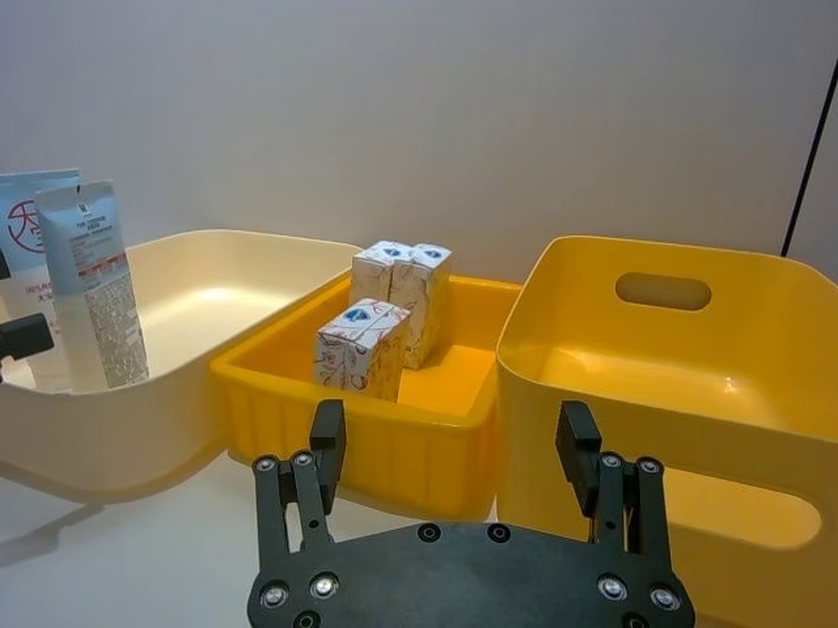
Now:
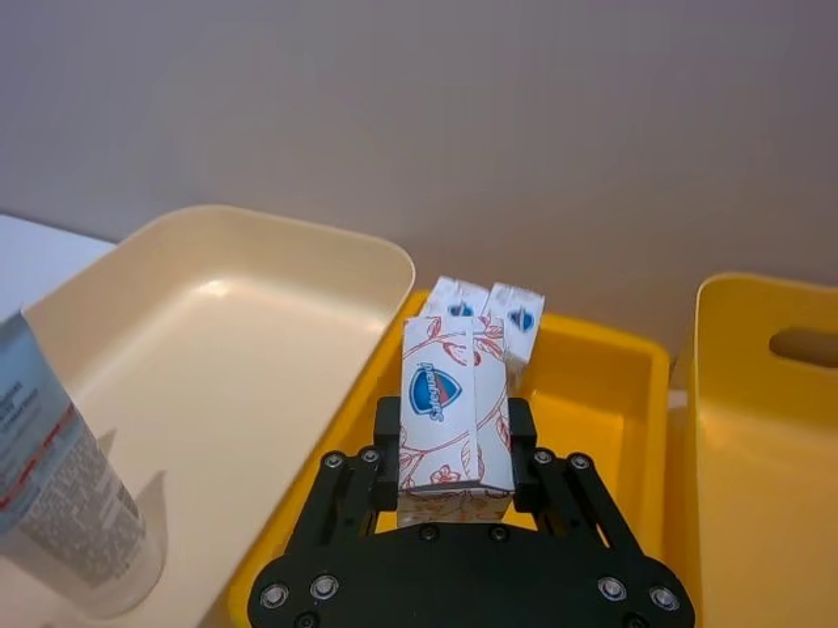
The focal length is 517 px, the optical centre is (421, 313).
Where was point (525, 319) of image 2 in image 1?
[435, 254]
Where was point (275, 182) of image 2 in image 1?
[271, 207]
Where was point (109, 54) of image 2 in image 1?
[169, 124]
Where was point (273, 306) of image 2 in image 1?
[258, 305]
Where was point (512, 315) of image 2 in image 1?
[426, 252]
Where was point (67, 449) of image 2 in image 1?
[118, 275]
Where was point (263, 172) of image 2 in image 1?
[264, 200]
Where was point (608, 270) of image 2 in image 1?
[501, 248]
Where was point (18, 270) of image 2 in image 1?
hidden
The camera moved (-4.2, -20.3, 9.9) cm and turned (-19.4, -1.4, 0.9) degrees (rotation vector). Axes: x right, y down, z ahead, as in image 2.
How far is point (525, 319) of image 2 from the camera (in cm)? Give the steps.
In image 1: (435, 254)
Lens distortion: small
Without the rotation = (435, 254) rotated by (19.4, 1.4, -0.9) degrees = (447, 61)
Disparity in y = 61 - 319 = -258 px
Pixels from centre = 61 - 313 = -252 px
Depth = (focal length · move down - pixels from centre · move ahead) / disparity = (517 · (-20.3) - (-252) · 9.9) / (-258) = (-10495.1 - (-2494.8)) / (-258) = -8000.3 / (-258) = 31.0 cm
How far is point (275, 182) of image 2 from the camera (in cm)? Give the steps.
In image 1: (271, 207)
Lens distortion: small
Without the rotation = (271, 207) rotated by (19.4, 1.4, -0.9) degrees = (261, 7)
Disparity in y = 7 - 182 = -175 px
Pixels from centre = 7 - 313 = -306 px
Depth = (focal length · move down - pixels from centre · move ahead) / disparity = (517 · (-20.3) - (-306) · 9.9) / (-175) = (-10495.1 - (-3029.4)) / (-175) = -7465.7 / (-175) = 42.7 cm
